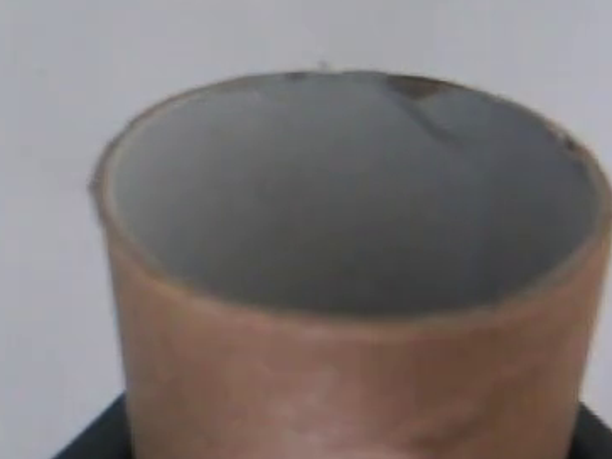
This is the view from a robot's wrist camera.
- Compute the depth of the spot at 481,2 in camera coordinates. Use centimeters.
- The spot at 481,2 sits about 17.3 centimeters away.
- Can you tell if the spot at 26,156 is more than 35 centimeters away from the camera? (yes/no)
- No
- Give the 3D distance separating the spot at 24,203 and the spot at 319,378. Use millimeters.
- 115 millimeters
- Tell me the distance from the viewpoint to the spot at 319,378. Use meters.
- About 0.066 meters.
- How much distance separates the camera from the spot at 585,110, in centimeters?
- Approximately 18.8 centimeters.
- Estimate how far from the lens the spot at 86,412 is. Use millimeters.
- Around 185 millimeters.
